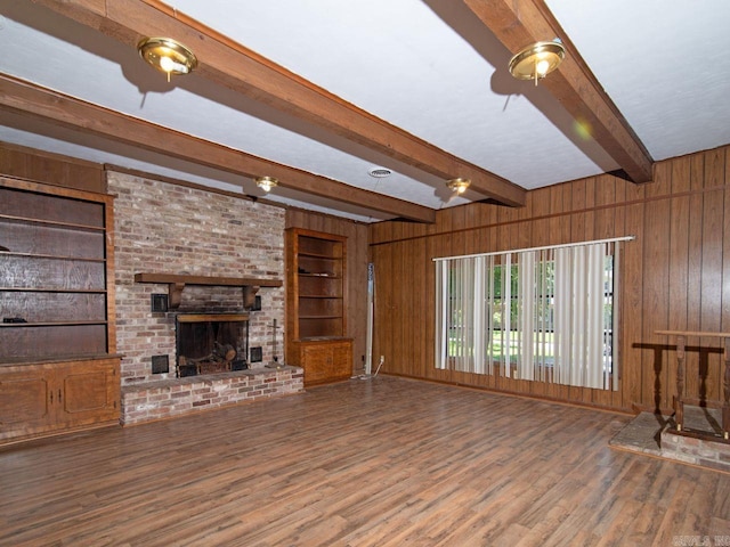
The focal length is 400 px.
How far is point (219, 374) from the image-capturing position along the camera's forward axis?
5258mm

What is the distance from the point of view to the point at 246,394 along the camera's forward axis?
17.0ft

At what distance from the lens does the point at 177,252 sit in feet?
16.9

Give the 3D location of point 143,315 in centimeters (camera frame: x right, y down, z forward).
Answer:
(-268, 50, 483)

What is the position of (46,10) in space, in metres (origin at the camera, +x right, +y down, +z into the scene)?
(-1.70, -1.40, 2.12)

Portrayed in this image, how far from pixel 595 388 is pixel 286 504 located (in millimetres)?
4026

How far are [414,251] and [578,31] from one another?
16.0ft

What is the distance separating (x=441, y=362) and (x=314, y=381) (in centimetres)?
208

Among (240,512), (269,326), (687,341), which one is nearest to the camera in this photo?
(240,512)

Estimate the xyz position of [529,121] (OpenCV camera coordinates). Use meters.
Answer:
(1.42, -1.31, 3.43)

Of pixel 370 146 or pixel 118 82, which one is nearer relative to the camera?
pixel 118 82

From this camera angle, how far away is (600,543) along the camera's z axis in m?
2.20

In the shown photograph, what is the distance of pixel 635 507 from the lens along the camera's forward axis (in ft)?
8.41

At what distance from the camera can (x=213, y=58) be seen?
2.30 meters

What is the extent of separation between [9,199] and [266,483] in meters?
3.93

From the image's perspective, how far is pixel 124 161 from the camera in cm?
446

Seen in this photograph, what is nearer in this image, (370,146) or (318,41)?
(318,41)

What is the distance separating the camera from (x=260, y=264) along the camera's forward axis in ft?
19.9

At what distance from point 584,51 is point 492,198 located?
3.15m

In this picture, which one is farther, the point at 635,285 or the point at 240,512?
the point at 635,285

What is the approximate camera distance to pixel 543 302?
17.5 feet

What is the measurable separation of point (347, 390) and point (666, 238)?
4.50 m

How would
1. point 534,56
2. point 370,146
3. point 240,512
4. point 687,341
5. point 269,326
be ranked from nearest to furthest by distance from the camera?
1. point 534,56
2. point 240,512
3. point 370,146
4. point 687,341
5. point 269,326
